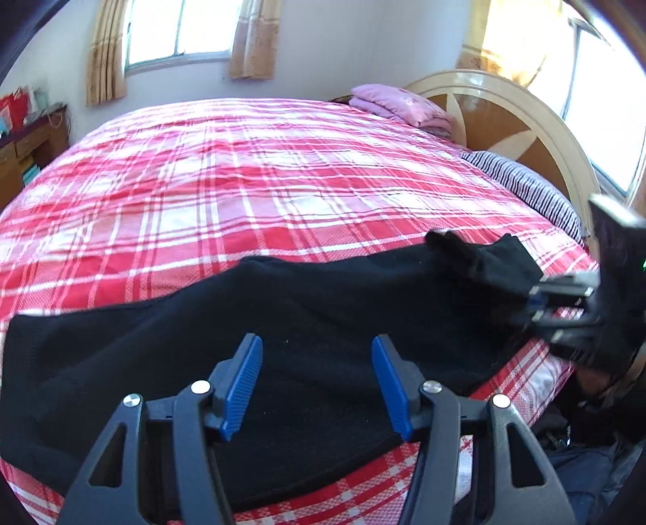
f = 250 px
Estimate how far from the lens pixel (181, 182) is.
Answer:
It's 0.292m away.
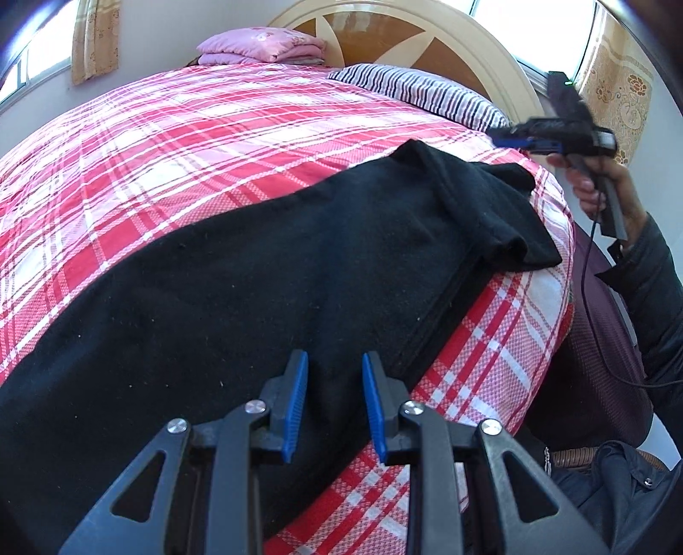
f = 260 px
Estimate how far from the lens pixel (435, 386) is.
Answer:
It's 0.133m away.
